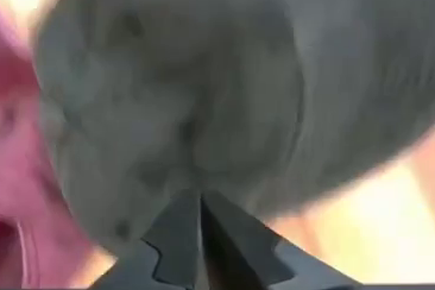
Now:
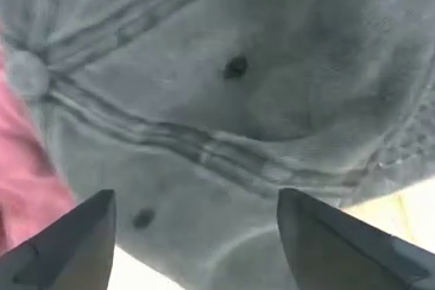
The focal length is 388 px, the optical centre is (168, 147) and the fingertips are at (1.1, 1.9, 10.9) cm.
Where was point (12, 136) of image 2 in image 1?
[27, 168]
